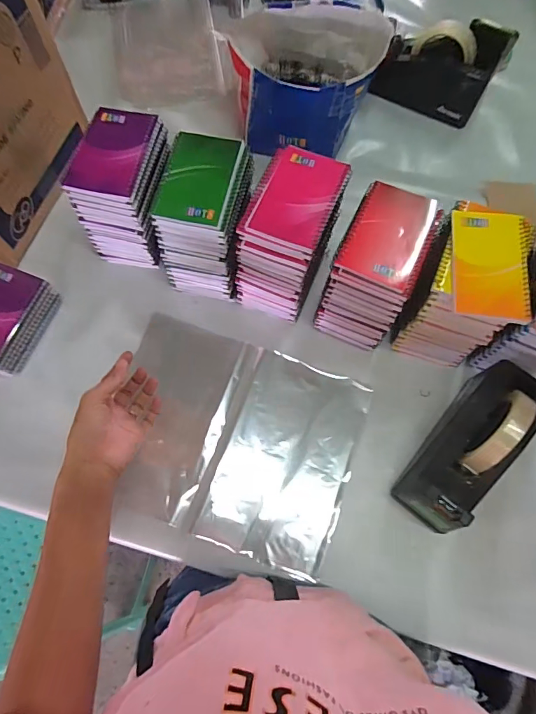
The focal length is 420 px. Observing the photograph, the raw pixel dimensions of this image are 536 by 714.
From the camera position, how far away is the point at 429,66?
0.658 metres

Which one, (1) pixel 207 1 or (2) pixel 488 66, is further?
(1) pixel 207 1

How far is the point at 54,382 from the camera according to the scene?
0.590 metres

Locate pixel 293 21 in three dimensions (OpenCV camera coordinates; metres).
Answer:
(0.039, -0.517, 0.648)

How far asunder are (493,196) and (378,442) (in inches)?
16.94

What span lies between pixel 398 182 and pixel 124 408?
0.555 m

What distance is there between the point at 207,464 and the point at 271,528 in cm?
11.1

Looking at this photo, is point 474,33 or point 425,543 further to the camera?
point 474,33

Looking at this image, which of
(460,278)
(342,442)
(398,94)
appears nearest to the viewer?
(460,278)

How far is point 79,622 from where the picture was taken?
34.0cm

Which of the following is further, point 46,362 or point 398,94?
point 398,94

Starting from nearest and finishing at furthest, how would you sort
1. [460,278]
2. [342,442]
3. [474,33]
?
[460,278] → [342,442] → [474,33]

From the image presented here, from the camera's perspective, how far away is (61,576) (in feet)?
1.112

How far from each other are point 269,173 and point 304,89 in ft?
0.560

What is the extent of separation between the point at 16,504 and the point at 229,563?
0.298m

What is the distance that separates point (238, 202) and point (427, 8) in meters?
0.659

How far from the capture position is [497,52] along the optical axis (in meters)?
0.631

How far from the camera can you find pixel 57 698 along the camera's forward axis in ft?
1.037

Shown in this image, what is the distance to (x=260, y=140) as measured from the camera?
64.9cm

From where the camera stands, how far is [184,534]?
0.508 m

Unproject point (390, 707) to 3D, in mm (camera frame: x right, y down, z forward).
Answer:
(70, 202, 243)

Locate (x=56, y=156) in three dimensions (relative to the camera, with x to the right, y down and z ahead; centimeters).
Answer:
(-30.4, -28.9, 60.5)

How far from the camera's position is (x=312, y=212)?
0.474 meters
